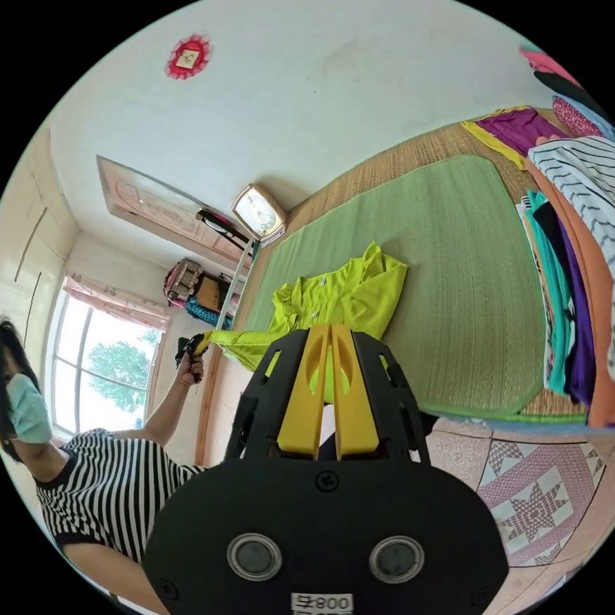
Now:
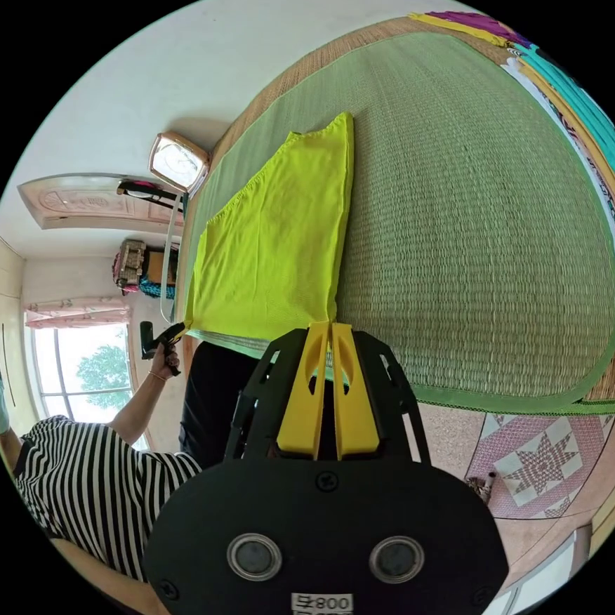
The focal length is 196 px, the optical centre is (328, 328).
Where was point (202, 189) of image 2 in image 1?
[277, 245]
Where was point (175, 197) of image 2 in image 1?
[248, 241]
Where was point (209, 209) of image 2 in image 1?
[286, 268]
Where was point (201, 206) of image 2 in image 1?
[275, 261]
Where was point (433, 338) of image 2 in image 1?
[443, 380]
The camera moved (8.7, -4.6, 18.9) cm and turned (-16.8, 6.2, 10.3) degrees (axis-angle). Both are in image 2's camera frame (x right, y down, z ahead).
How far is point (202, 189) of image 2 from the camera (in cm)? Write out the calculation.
Match in image 1: (277, 245)
Lens distortion: too large to triangulate
Estimated depth ≈ 71.3 cm
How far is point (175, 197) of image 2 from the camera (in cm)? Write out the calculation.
Match in image 1: (248, 241)
Lens distortion: too large to triangulate
Estimated depth ≈ 91.8 cm
